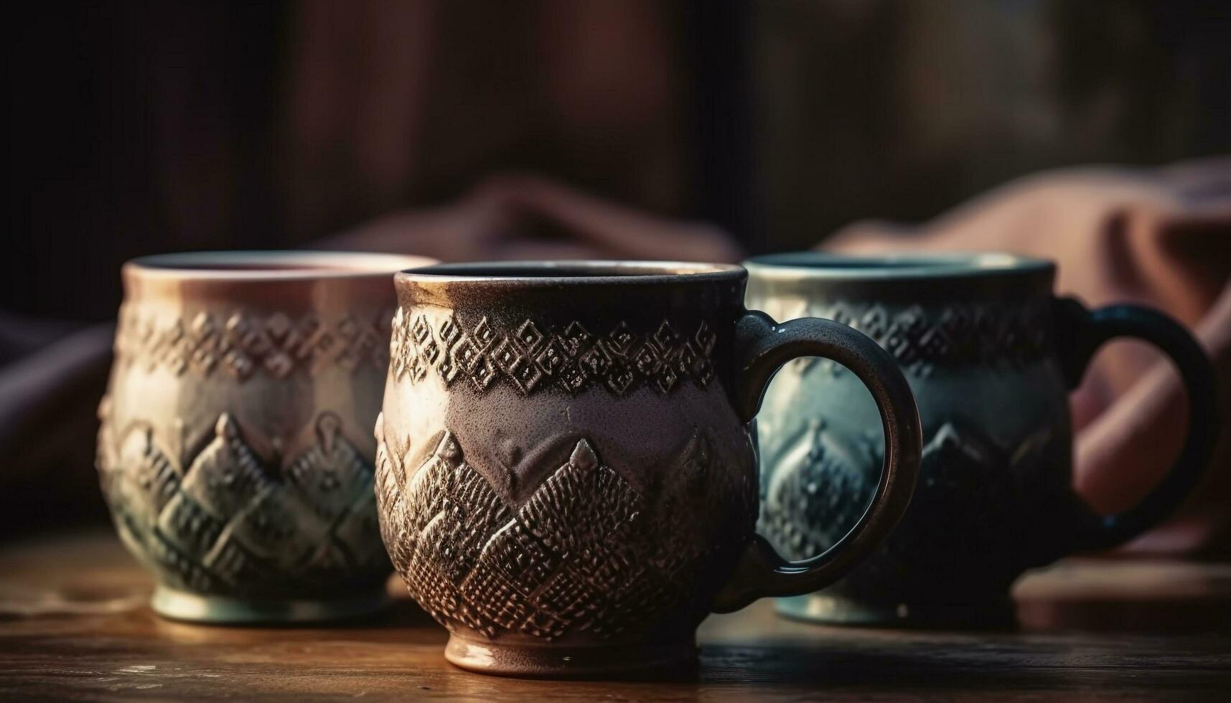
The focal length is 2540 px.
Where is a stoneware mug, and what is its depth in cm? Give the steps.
Location: (597, 458)
Edges: (380, 477), (915, 429)
Apparent span = √((915 - 380)² + (477 - 429)²) = 537 px
True span ≈ 12.5 cm
Distance from the camera = focal length · true span / apparent span = 2540 · 12.5 / 537 = 59.1 cm
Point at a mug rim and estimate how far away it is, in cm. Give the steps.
Location: (574, 273)
Edges: (394, 276), (746, 271)
Apparent span = √((746 - 394)² + (276 - 271)²) = 352 px
True span ≈ 8.7 cm
Distance from the camera = focal length · true span / apparent span = 2540 · 8.7 / 352 = 62.8 cm
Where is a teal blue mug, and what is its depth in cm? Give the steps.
Location: (967, 419)
Edges: (764, 460), (1210, 386)
Apparent span = √((1210 - 764)² + (460 - 386)²) = 452 px
True span ≈ 11.7 cm
Distance from the camera = focal length · true span / apparent span = 2540 · 11.7 / 452 = 65.7 cm
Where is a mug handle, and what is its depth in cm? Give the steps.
Location: (893, 475)
Edges: (812, 591), (831, 321)
Apparent span = √((831 - 812)² + (591 - 321)²) = 271 px
True span ≈ 6.4 cm
Distance from the camera = focal length · true span / apparent span = 2540 · 6.4 / 271 = 60.0 cm
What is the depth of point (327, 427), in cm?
66.4
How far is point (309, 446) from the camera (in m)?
0.662
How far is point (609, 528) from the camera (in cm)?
58.2
